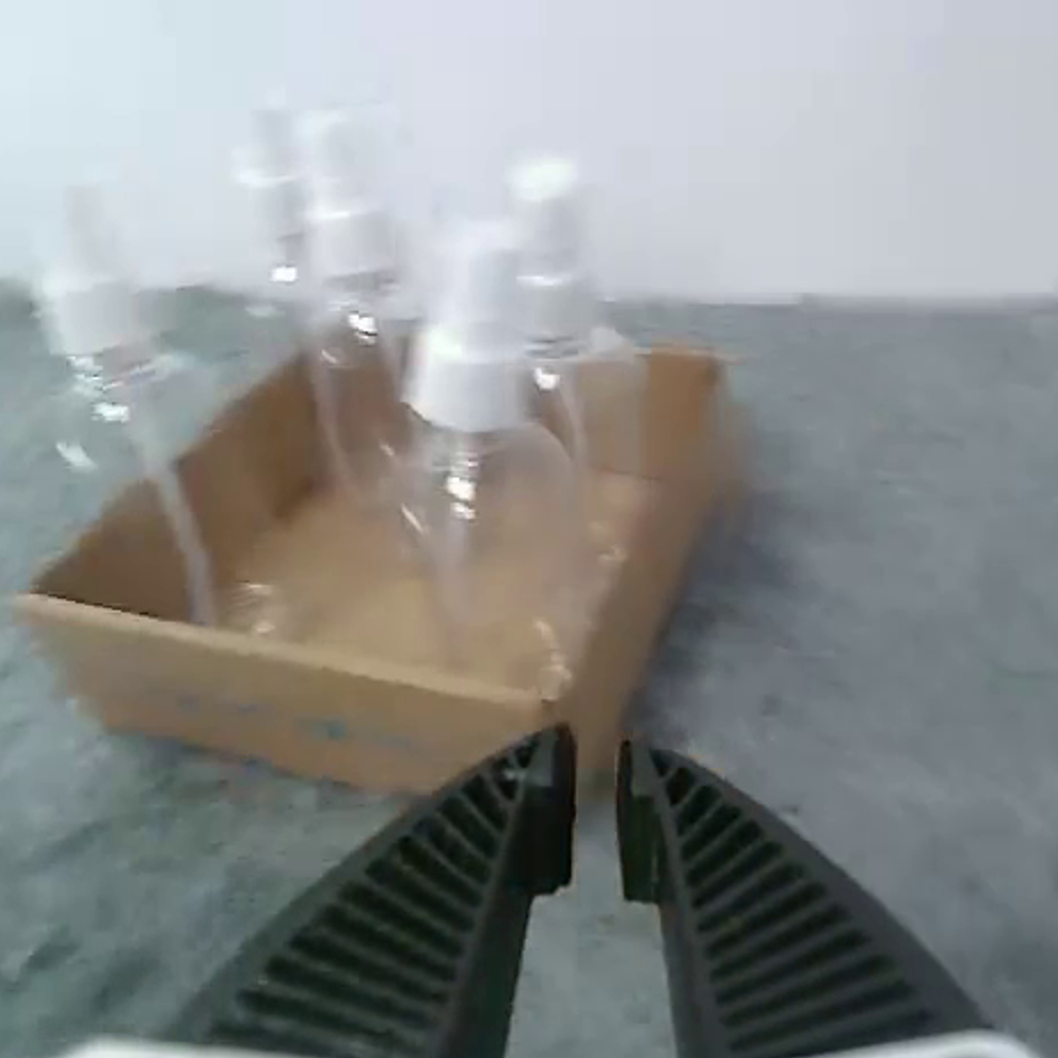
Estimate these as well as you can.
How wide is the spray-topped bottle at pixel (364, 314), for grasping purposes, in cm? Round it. Around 3 cm
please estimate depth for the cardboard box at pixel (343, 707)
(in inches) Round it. Around 11 in
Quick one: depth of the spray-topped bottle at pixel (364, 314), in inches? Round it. Around 12 in
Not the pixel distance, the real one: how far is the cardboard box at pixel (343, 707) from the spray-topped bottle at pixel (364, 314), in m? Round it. Around 0.12 m
